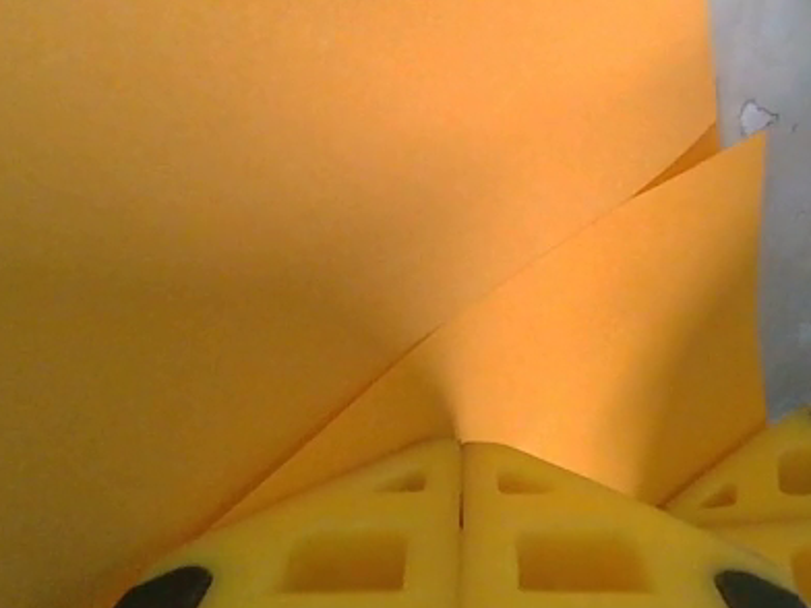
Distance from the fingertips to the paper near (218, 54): 0.057 metres.
